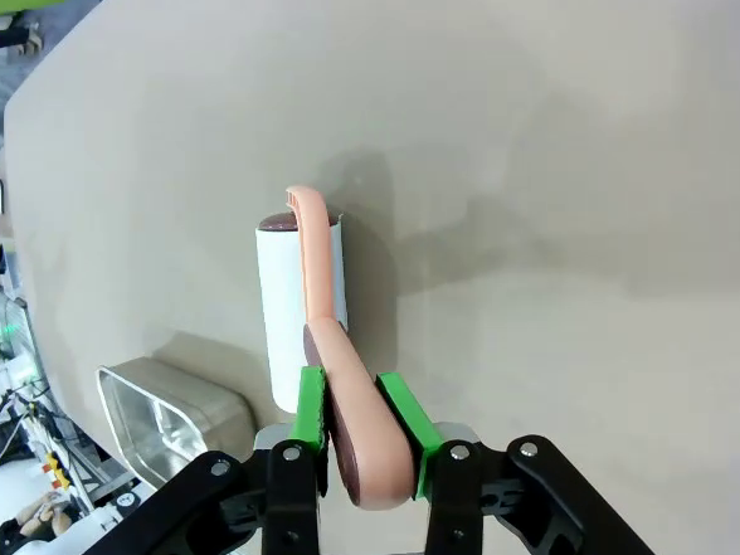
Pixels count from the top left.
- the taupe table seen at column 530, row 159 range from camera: 185 mm
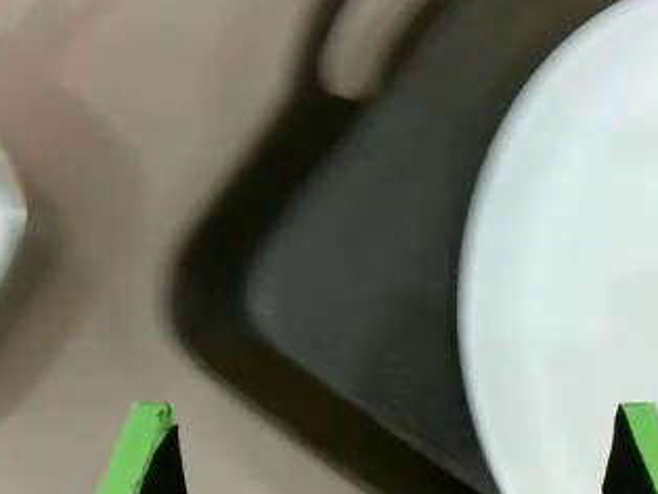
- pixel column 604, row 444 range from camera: 242 mm
